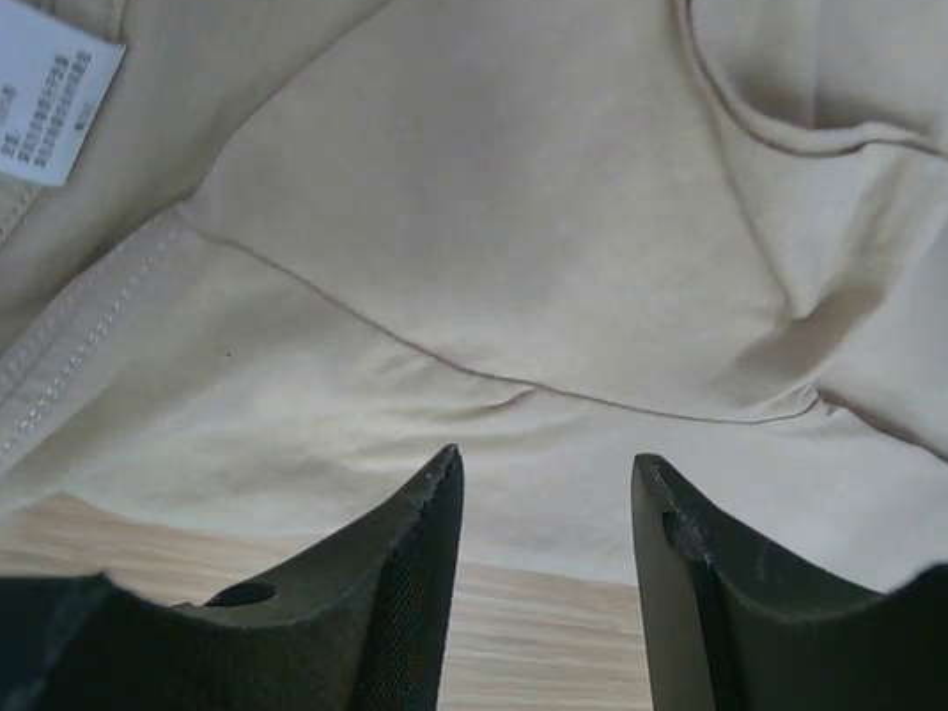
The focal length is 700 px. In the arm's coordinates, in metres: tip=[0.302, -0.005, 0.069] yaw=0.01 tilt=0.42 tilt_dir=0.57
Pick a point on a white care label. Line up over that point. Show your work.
White care label: pixel (55, 70)
Going straight down, the gripper lands at: (480, 323)
Gap right in the image ≈ -0.074 m
Gap up in the image ≈ 0.073 m
Image right, in the arm's axes = (cos(yaw), sin(yaw)) = (cos(0.01), sin(0.01)) = (1.000, 0.010)
Image up, in the arm's axes = (-sin(yaw), cos(yaw)) = (-0.010, 1.000)
Move = gap right × image right + gap up × image up = -0.074 × (1.000, 0.010) + 0.073 × (-0.010, 1.000) = (-0.075, 0.072) m
Goal = tip + move = (0.302, -0.005) + (-0.075, 0.072) = (0.227, 0.067) m
Distance to move = √((-0.075)² + 0.072²) = 0.104 m
Lined up before moving (within 0.02 m)? 0.104 ≥ 0.02, so no
